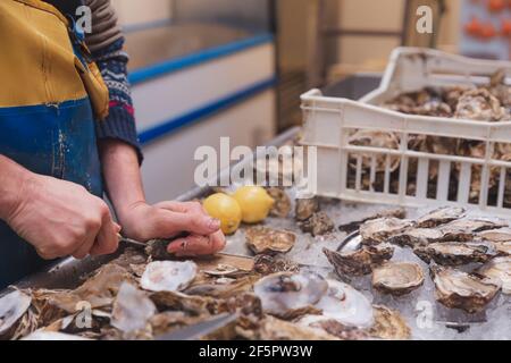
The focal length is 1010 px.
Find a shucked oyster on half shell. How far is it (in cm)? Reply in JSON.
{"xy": [453, 253], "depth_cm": 113.5}
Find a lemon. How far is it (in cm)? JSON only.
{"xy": [253, 203], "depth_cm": 136.0}
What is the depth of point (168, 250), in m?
1.217
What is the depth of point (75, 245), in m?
1.112
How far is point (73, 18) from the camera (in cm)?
130.9
